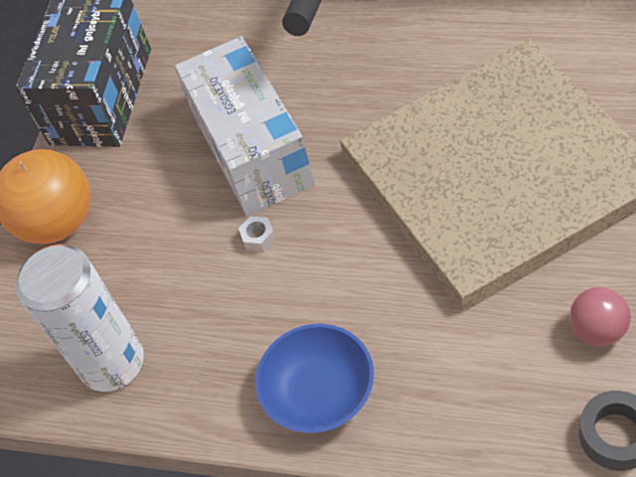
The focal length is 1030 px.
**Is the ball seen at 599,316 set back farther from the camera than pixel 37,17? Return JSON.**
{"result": false}

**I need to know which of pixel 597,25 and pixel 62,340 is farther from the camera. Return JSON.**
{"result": "pixel 597,25"}

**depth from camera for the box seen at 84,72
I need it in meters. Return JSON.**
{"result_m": 0.881}

